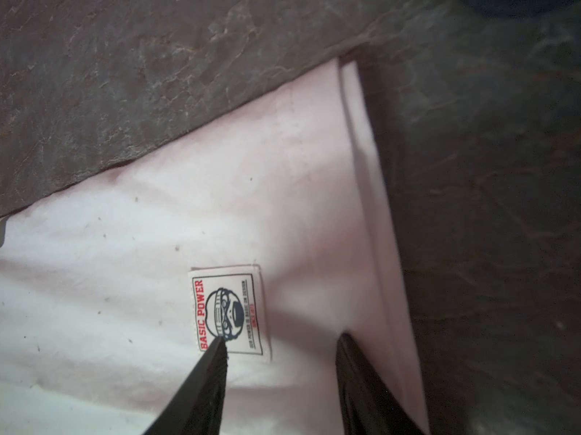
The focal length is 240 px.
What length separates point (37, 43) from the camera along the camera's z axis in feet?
0.63

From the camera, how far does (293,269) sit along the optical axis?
0.335 feet

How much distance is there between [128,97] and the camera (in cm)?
14.9

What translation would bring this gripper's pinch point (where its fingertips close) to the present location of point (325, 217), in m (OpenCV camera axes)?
(0.020, -0.049, 0.002)

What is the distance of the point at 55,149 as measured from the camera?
0.18m

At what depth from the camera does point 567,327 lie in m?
0.08

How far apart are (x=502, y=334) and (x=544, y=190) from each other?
0.04 m

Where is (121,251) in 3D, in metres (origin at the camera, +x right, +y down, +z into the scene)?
(-0.098, 0.018, 0.136)

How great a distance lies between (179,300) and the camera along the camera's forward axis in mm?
121

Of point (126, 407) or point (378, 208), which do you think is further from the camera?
point (126, 407)

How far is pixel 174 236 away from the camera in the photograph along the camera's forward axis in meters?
0.12

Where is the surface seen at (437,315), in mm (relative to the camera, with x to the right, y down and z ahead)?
(51, 32, 89)

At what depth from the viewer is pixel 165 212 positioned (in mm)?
123

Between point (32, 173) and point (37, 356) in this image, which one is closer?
point (37, 356)

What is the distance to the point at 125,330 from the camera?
134 mm

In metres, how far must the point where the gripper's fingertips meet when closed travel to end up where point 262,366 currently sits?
0.02

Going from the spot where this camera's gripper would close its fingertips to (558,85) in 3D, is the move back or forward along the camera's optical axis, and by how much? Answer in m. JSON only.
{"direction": "back", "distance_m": 0.018}

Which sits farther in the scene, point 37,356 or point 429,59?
point 37,356

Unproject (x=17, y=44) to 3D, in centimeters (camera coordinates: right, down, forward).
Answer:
(-24.6, -14.7, 20.4)

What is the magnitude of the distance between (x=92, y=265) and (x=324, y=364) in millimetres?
146

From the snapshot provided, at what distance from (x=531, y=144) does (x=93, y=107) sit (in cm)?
23.3

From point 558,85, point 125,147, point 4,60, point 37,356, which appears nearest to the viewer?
point 558,85

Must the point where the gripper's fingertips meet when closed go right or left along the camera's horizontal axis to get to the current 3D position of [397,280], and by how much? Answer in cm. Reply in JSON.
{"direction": "right", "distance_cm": 4.5}

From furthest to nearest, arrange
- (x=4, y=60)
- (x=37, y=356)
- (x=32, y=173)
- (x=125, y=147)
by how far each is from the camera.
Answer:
(x=4, y=60) → (x=32, y=173) → (x=37, y=356) → (x=125, y=147)

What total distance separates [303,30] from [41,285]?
23.0 cm

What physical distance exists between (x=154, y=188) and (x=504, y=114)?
0.490 feet

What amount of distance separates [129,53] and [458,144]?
18.7 centimetres
